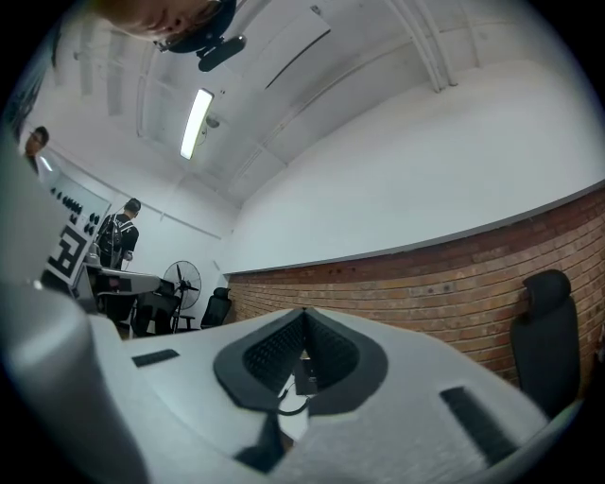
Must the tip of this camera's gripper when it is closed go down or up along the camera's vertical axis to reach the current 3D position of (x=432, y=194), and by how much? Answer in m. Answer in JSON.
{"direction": "up", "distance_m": 0.292}

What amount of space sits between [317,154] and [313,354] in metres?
1.902

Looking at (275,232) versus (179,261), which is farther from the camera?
(179,261)

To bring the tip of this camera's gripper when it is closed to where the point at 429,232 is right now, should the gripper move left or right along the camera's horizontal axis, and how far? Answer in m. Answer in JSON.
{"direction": "right", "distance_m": 0.616}

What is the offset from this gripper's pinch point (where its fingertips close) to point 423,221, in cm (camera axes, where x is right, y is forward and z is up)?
(61.4, 48.4, 14.0)

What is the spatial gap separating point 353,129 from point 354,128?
3.2 cm

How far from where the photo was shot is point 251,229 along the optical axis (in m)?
2.164

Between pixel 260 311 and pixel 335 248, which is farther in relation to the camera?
pixel 260 311

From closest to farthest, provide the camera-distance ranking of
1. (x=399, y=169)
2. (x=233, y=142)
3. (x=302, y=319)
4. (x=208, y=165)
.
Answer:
(x=302, y=319) < (x=399, y=169) < (x=233, y=142) < (x=208, y=165)

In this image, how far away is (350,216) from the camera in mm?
944

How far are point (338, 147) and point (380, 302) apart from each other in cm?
147.9

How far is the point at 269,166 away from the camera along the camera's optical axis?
2.234 metres

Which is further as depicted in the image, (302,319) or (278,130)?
(278,130)

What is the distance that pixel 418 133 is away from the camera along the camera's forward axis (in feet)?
2.387

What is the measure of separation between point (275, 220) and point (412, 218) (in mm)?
1401

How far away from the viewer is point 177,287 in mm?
1742

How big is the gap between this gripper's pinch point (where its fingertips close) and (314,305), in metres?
1.035

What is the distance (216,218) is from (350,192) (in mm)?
2885

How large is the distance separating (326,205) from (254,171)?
1.867m

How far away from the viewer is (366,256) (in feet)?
2.679

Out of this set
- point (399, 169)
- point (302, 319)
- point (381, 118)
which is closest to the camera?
point (302, 319)

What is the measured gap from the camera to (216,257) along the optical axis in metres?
2.619

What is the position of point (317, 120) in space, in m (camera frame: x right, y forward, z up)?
(0.169, 1.476, 1.482)

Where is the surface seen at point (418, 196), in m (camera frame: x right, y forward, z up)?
(0.635, 0.647, 0.237)

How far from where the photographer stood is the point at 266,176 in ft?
7.978

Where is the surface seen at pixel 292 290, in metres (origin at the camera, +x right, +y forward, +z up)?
(-0.101, 1.253, -0.474)

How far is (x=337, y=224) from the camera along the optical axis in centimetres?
99.5
